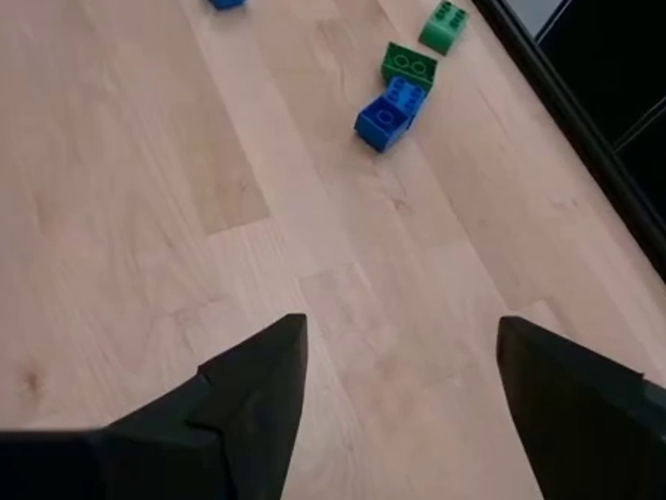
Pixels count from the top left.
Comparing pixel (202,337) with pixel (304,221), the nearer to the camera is pixel (202,337).
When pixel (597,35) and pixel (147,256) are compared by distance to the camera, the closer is pixel (147,256).
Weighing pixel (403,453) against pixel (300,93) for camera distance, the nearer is pixel (403,453).
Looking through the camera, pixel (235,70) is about 40.6 cm away.
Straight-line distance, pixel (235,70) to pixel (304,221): 14.8 cm.
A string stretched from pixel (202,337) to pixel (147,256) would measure 6.5 cm.
